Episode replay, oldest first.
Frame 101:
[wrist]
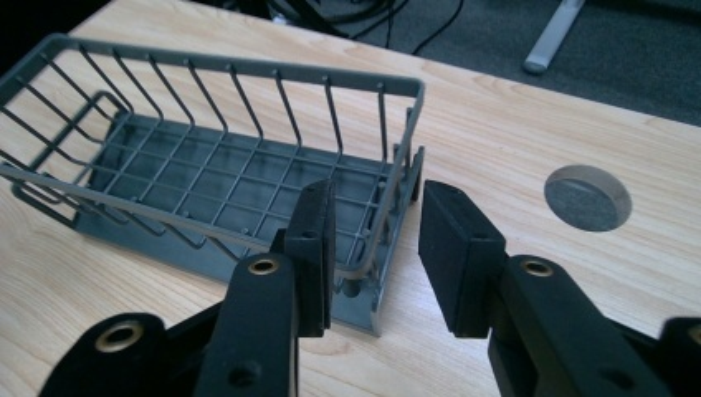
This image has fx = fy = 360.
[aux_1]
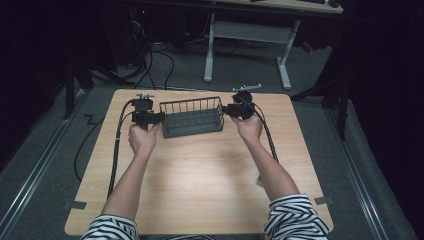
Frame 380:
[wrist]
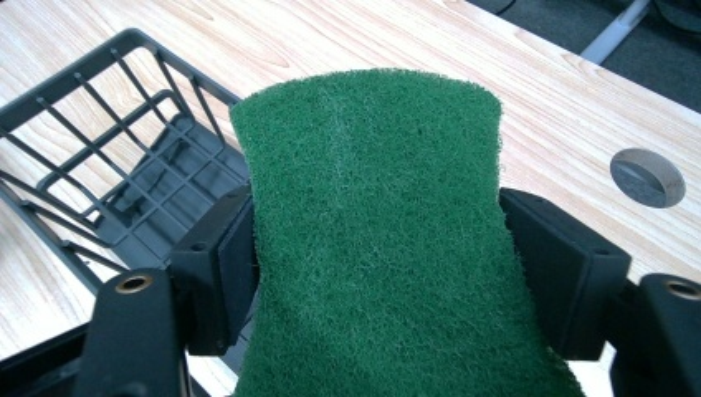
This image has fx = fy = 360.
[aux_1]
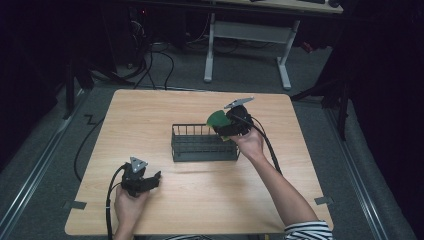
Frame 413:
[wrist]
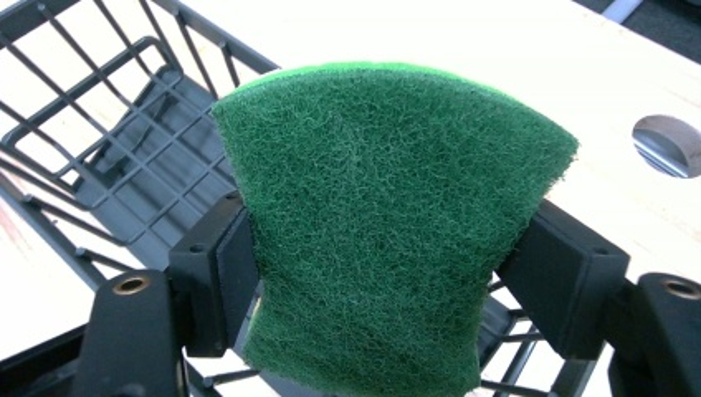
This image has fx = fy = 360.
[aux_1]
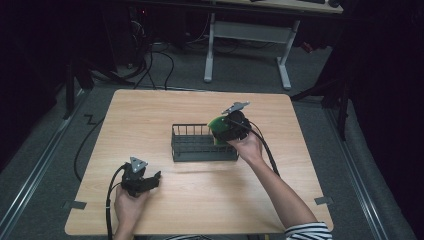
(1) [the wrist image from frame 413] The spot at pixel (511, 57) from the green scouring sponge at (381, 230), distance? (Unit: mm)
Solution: 252 millimeters
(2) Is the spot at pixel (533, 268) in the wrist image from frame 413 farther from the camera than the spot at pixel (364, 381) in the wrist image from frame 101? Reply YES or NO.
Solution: NO
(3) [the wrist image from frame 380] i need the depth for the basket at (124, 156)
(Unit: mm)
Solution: 266 millimeters
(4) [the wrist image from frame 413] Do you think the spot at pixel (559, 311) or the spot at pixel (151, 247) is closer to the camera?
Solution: the spot at pixel (559, 311)
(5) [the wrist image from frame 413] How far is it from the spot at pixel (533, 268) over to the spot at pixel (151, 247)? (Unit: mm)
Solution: 180 millimeters
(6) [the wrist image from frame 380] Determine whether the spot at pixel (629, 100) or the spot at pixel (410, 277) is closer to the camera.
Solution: the spot at pixel (410, 277)
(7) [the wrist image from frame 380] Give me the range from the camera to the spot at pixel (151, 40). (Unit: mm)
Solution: 174 millimeters
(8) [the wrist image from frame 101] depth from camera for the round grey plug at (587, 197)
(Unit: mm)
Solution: 238 millimeters
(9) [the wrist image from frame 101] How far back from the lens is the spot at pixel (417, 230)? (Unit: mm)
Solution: 232 millimeters
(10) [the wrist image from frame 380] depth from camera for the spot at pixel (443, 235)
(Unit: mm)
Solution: 79 millimeters
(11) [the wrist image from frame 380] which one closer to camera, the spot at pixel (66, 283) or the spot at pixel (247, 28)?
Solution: the spot at pixel (66, 283)
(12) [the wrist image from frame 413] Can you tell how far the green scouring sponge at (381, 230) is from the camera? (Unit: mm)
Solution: 78 millimeters
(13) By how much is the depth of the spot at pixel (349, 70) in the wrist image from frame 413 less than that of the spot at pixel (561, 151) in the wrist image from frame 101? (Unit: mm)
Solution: 183 millimeters
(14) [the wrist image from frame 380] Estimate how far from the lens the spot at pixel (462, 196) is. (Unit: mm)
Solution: 81 millimeters
